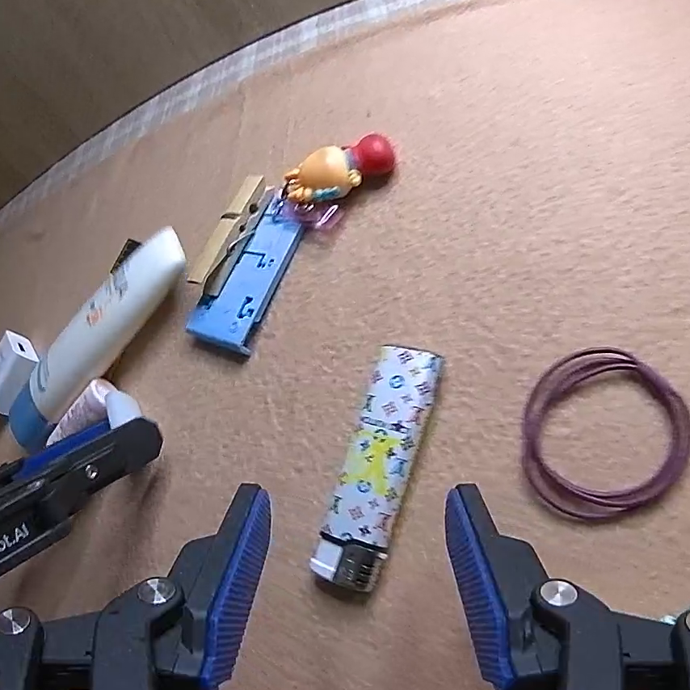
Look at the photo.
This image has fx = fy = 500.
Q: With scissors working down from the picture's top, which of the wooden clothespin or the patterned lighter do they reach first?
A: The wooden clothespin
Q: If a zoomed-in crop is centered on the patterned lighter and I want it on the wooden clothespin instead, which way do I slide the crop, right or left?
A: Left
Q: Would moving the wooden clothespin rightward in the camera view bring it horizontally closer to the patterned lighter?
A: Yes
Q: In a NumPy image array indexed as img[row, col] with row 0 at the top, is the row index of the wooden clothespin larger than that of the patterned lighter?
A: No
